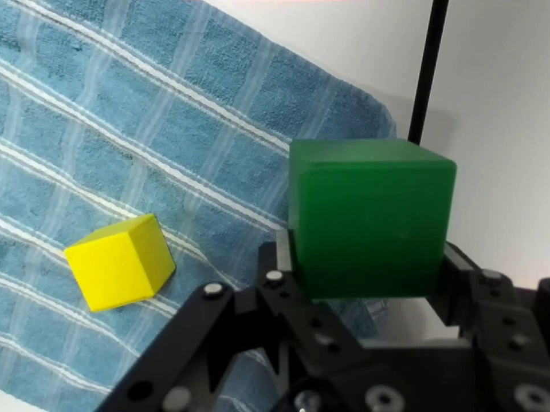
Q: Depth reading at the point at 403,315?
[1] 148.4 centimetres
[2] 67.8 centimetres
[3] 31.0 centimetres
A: 3
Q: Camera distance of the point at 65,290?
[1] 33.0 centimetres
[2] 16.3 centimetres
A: 1
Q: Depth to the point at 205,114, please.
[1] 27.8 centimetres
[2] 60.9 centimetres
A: 1
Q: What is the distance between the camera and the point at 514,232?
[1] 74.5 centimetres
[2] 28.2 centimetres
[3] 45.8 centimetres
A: 2
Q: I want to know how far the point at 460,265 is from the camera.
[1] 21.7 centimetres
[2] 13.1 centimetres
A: 2
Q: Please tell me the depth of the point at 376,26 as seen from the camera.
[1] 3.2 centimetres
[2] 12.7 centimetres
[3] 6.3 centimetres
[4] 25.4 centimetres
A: 4
